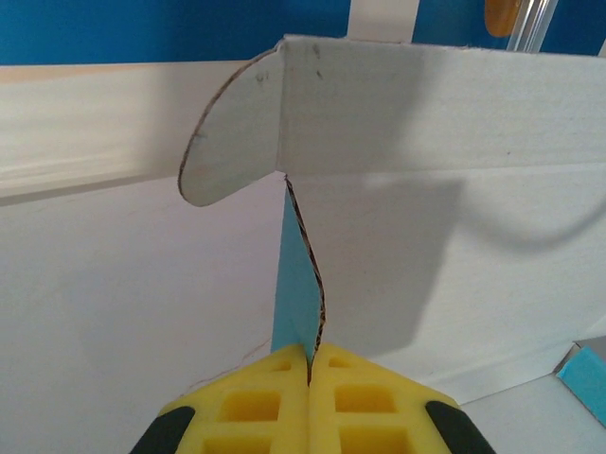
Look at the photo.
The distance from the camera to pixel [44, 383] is 0.217 m.
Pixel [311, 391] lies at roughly 0.068 m from the camera.
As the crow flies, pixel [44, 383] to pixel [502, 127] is 0.265 m.
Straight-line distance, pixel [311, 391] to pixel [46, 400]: 0.214 m.
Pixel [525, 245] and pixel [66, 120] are 0.438 m apart.
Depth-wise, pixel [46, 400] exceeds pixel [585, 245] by 0.060 m.
